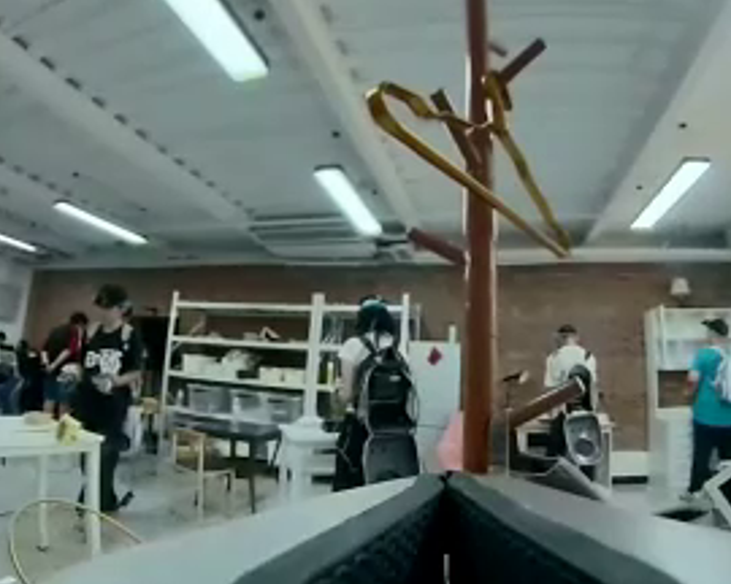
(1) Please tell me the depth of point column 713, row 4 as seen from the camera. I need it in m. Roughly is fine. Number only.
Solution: 1.18
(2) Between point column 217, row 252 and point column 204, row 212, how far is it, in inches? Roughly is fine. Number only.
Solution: 30
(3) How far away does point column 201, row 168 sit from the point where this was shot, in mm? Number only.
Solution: 3700
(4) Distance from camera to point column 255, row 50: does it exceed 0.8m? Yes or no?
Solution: Yes.
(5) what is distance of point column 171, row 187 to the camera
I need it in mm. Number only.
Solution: 4090
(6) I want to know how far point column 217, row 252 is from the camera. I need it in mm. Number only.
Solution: 5403
